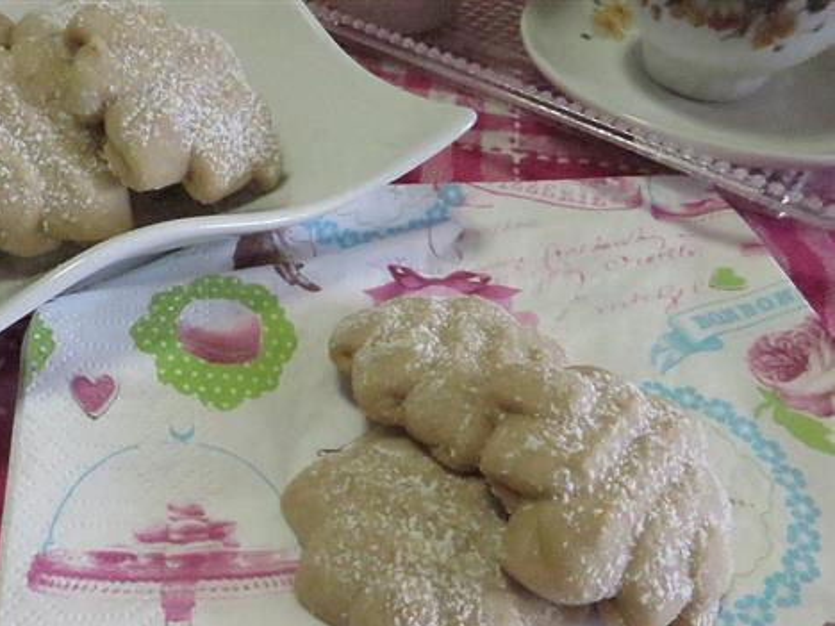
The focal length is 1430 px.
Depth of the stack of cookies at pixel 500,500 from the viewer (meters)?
roughly 0.299 meters
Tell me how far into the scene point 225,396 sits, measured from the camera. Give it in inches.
roughly 13.2 inches
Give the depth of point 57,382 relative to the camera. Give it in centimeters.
roughly 33.0 centimeters
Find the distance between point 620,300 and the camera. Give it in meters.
roughly 0.364 meters
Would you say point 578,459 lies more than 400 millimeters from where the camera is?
no
